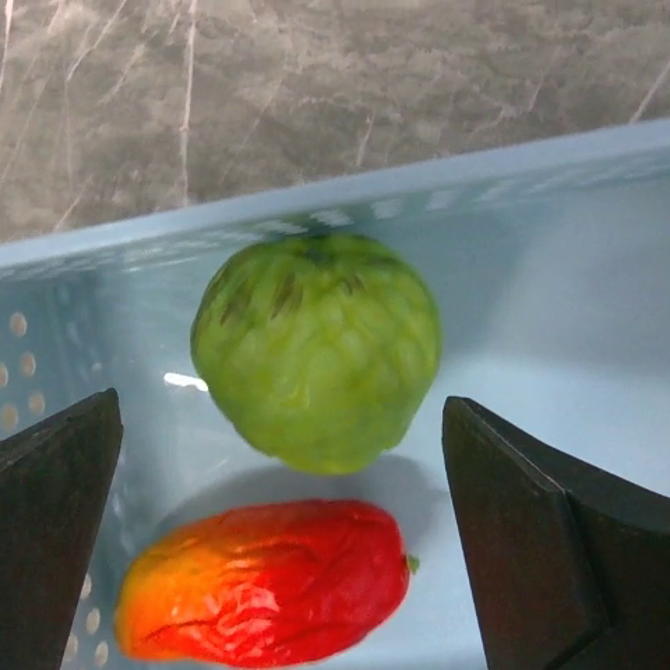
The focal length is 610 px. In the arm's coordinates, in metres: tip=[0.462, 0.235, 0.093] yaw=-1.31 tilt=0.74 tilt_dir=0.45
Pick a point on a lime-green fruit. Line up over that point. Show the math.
Lime-green fruit: at (317, 328)
Where the gripper would land: (287, 402)
Error right in the image ≈ 0.007 m
Error up in the image ≈ 0.020 m
Image right, in the arm's axes = (cos(yaw), sin(yaw)) = (cos(-1.31), sin(-1.31)) = (0.258, -0.966)
Image up, in the arm's axes = (-sin(yaw), cos(yaw)) = (0.966, 0.258)
Move = error right · image right + error up · image up = 0.007 · (0.258, -0.966) + 0.020 · (0.966, 0.258) = (0.021, -0.002) m
New position = tip + move = (0.462, 0.235) + (0.021, -0.002) = (0.483, 0.233) m
Distance to move = √(0.021² + (-0.002)²) = 0.021 m
Already lined up (within 0.02 m)? 0.021 ≥ 0.02, so no
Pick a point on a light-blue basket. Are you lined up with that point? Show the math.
Light-blue basket: at (645, 257)
Where the gripper would land: (287, 402)
Error right in the image ≈ 0.108 m
Error up in the image ≈ 0.036 m
Image right, in the arm's axes = (cos(yaw), sin(yaw)) = (cos(-1.31), sin(-1.31)) = (0.258, -0.966)
Image up, in the arm's axes = (-sin(yaw), cos(yaw)) = (0.966, 0.258)
Move = error right · image right + error up · image up = 0.108 · (0.258, -0.966) + 0.036 · (0.966, 0.258) = (0.063, -0.095) m
New position = tip + move = (0.462, 0.235) + (0.063, -0.095) = (0.525, 0.140) m
Distance to move = √(0.063² + (-0.095)²) = 0.114 m
Lined up (within 0.02 m)? 0.114 ≥ 0.02, so no
